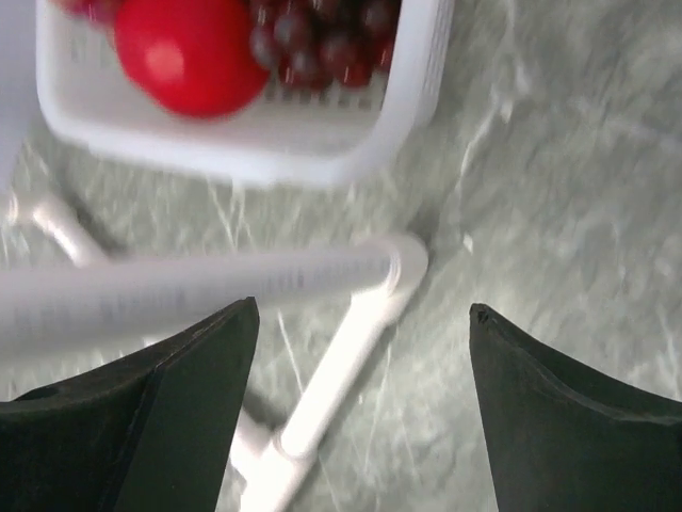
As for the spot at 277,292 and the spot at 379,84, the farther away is the spot at 379,84.
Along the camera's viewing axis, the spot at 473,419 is 27 centimetres out.
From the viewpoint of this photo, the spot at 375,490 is 31 centimetres away.
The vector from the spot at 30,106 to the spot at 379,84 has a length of 44 centimetres.
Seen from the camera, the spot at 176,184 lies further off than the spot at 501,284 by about 15 centimetres.
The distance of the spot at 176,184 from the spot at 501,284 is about 28 centimetres.
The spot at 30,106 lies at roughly 52 centimetres from the camera.
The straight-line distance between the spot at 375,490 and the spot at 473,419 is 9 centimetres.
